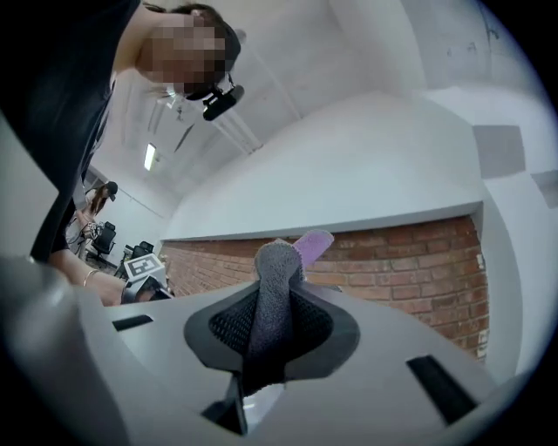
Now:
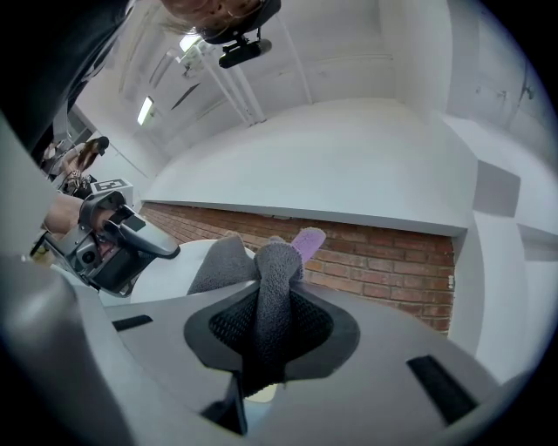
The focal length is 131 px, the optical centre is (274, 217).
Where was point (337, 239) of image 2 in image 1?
[356, 247]
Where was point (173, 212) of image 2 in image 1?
[193, 248]
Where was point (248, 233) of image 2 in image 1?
hidden
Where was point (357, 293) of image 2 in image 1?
[386, 299]
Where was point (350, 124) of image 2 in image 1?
[342, 129]
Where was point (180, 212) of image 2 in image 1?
[199, 247]
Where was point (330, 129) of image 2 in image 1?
[324, 140]
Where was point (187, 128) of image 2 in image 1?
[192, 167]
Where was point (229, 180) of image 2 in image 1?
[240, 210]
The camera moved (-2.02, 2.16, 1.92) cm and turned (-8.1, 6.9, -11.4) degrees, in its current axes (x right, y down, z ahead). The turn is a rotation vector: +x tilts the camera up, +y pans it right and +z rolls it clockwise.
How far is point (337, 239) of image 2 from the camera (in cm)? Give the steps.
In image 1: (356, 247)
Lens distortion: too large to triangulate
Depth ≈ 62.3 cm
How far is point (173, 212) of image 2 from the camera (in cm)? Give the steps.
In image 1: (193, 248)
Lens distortion: too large to triangulate
Depth ≈ 156.0 cm
